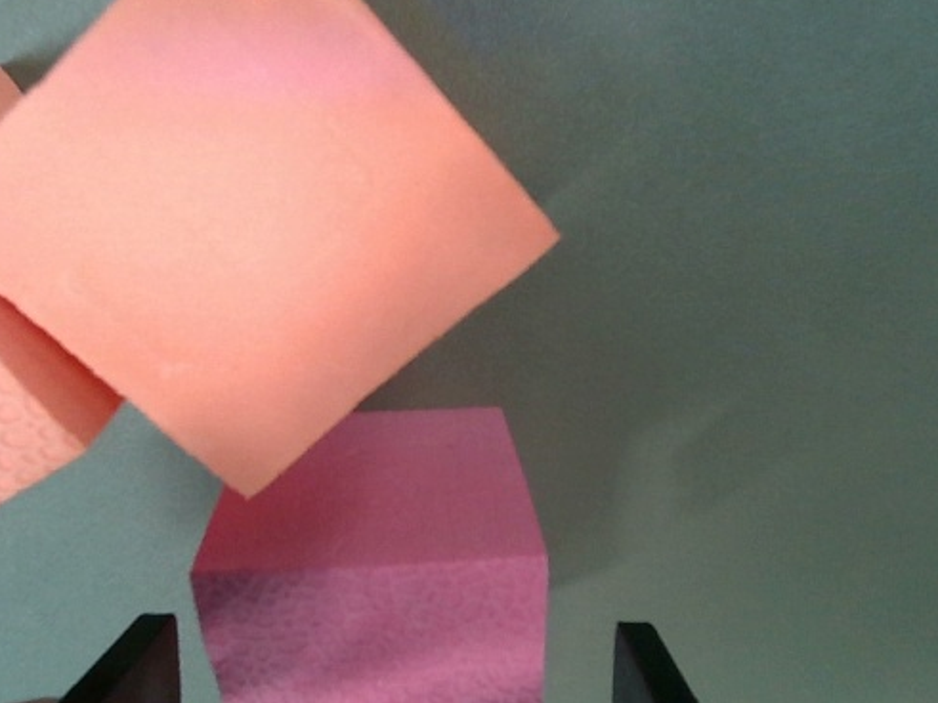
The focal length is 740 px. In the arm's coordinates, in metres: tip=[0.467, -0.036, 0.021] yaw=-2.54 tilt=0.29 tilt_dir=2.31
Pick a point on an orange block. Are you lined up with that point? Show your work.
Orange block: at (235, 203)
Spot straight below the gripper: (397, 658)
Gap right in the picture ≈ -0.016 m
Gap up in the picture ≈ 0.104 m
Picture right, in the arm's axes = (cos(yaw), sin(yaw)) = (cos(-2.54), sin(-2.54)) = (-0.824, -0.566)
Picture up, in the arm's axes = (-sin(yaw), cos(yaw)) = (0.566, -0.824)
Move = gap right × picture right + gap up × picture up = -0.016 × (-0.824, -0.566) + 0.104 × (0.566, -0.824) = (0.072, -0.077) m
New position = tip + move = (0.467, -0.036) + (0.072, -0.077) = (0.539, -0.113) m
Distance to move = √(0.072² + (-0.077)²) = 0.105 m
Lined up (within 0.02 m)? 0.105 ≥ 0.02, so no
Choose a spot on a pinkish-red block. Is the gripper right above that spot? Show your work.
Pinkish-red block: at (371, 591)
Spot straight below the gripper: (397, 658)
Gap right in the picture ≈ -0.003 m
Gap up in the picture ≈ 0.041 m
Picture right, in the arm's axes = (cos(yaw), sin(yaw)) = (cos(-2.54), sin(-2.54)) = (-0.824, -0.566)
Picture up, in the arm's axes = (-sin(yaw), cos(yaw)) = (0.566, -0.824)
Move = gap right × picture right + gap up × picture up = -0.003 × (-0.824, -0.566) + 0.041 × (0.566, -0.824) = (0.026, -0.032) m
New position = tip + move = (0.467, -0.036) + (0.026, -0.032) = (0.493, -0.068) m
Distance to move = √(0.026² + (-0.032)²) = 0.041 m
Lined up (within 0.02 m)? 0.041 ≥ 0.02, so no
